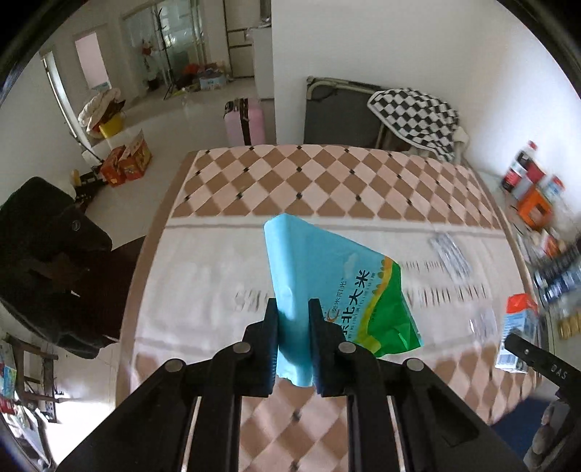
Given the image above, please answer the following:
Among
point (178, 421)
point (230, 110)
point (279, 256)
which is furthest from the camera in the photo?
point (230, 110)

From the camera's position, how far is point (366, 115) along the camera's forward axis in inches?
36.49

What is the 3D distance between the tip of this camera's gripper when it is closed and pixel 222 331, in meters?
0.226

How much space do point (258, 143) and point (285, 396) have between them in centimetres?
137.6

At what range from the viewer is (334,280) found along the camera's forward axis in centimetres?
13.0

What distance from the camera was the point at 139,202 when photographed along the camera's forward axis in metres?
1.421

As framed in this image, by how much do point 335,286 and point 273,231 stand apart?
0.161 ft

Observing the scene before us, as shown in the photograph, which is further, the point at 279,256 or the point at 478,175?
the point at 478,175

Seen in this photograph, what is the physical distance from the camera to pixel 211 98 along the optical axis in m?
2.367

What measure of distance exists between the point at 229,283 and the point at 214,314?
0.057m

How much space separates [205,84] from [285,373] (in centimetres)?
368.4

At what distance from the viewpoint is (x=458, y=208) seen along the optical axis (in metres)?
0.438

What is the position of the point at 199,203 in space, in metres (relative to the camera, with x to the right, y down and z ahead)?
(-0.197, -0.092, 0.438)

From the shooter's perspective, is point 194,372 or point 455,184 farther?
point 455,184

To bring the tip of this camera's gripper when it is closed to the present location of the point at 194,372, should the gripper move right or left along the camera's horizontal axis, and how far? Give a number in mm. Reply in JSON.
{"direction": "left", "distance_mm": 35}

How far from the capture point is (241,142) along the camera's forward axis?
50.28 inches

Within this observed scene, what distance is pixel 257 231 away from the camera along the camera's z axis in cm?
39.9

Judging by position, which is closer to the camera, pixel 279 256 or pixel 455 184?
pixel 279 256

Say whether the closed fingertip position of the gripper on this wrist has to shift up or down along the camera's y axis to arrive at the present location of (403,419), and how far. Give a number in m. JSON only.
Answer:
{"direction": "down", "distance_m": 0.020}

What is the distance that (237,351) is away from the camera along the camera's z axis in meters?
0.072

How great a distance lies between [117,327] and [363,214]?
0.867m

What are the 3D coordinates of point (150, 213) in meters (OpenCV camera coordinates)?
(-1.026, -0.239, 1.364)

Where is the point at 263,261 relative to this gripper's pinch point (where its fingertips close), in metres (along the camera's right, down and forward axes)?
(-0.048, -0.010, 0.238)

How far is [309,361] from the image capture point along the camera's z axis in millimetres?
99

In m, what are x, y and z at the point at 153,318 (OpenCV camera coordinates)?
(-0.237, 0.121, 0.312)

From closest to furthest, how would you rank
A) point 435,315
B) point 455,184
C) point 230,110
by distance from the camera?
point 435,315
point 455,184
point 230,110

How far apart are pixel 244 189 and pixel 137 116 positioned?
3.470m
